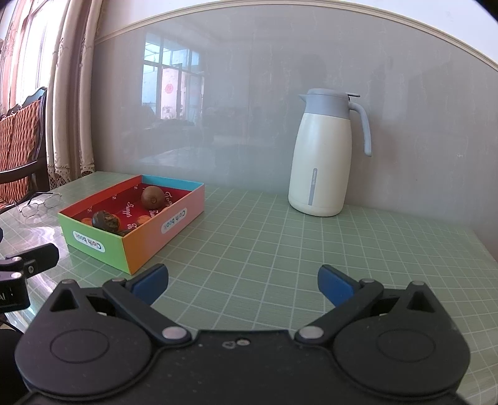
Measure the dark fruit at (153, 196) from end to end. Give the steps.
Real size: about 4.8 cm
Edges: (153, 185), (153, 209)
Size in pixels = 209 - 185 = 24 px
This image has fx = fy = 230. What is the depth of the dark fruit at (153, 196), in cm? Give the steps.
Depth = focal length * real size / size in pixels = 230 * 4.8 / 24 = 46.0 cm
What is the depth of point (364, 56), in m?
0.415
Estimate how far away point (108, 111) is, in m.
0.669
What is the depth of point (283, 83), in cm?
50.3
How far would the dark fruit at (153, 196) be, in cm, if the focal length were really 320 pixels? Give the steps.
Depth = focal length * real size / size in pixels = 320 * 4.8 / 24 = 64.0 cm
